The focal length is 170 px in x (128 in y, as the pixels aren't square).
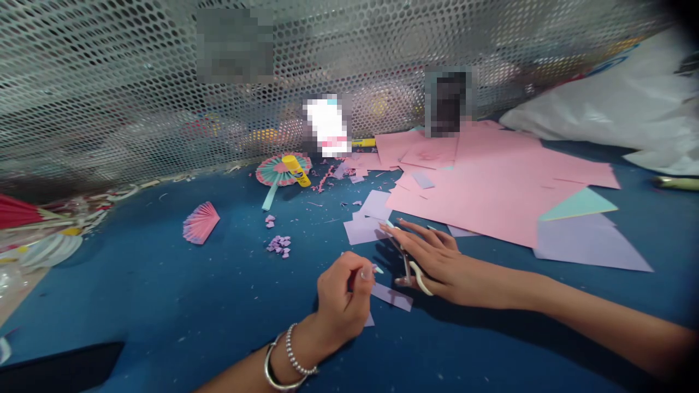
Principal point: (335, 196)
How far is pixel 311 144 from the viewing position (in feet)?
1.305

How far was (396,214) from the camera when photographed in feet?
0.994

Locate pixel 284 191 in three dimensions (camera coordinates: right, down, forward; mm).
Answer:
(-115, -14, 386)

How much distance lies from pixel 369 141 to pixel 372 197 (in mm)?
205

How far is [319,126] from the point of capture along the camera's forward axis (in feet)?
1.323

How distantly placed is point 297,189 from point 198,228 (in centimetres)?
22.2

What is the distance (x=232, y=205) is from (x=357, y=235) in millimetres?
291

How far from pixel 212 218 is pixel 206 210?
0.109 ft

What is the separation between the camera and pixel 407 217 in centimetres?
29.6

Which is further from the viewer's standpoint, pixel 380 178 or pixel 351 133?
pixel 351 133

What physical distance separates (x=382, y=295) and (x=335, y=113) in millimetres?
484

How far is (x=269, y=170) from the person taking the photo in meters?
0.422

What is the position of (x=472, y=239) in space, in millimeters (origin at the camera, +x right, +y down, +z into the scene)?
(206, 86, 257)

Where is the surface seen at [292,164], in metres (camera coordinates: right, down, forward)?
(-0.077, -0.077, 0.308)

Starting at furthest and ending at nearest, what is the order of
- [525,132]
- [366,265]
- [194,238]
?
[525,132]
[194,238]
[366,265]

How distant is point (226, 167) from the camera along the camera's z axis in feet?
1.588

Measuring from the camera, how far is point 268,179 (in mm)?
408

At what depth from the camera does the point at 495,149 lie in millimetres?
356

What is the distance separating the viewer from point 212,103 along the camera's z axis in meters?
1.037

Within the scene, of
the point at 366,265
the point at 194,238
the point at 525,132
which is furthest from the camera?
the point at 525,132

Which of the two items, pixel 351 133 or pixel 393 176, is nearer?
pixel 393 176

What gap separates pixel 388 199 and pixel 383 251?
12.5 cm
